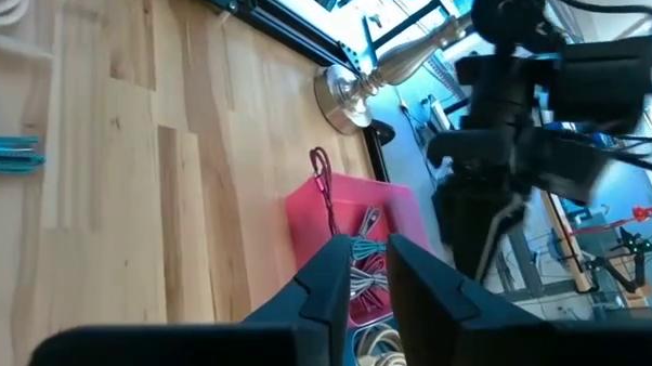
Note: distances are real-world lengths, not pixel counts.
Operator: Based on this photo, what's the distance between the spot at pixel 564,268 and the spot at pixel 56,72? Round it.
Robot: 323cm
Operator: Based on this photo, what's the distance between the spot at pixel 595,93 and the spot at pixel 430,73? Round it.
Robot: 395cm
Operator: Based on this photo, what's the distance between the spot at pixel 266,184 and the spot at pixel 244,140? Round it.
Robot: 6cm
